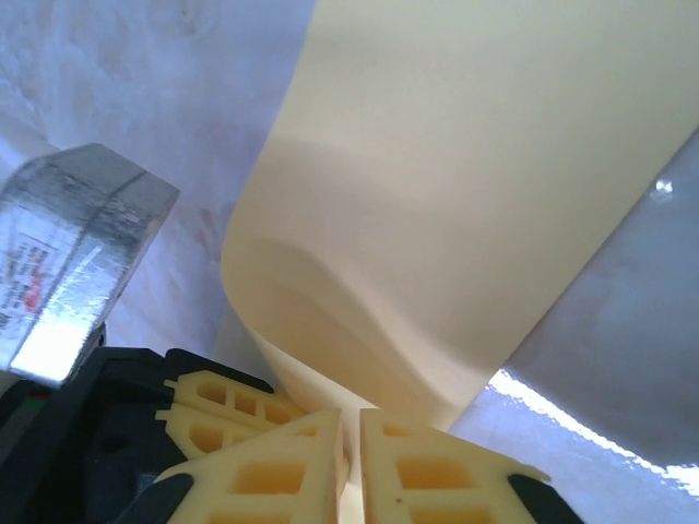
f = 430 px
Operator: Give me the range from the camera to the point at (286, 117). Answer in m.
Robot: From the lens, the point at (286, 117) is about 0.133 m away.
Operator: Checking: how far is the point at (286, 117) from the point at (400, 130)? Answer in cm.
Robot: The distance separating the point at (286, 117) and the point at (400, 130) is roughly 4.2 cm.
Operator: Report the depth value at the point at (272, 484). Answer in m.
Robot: The estimated depth of the point at (272, 484) from the camera is 0.072 m.
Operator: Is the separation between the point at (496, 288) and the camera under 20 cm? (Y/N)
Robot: Y
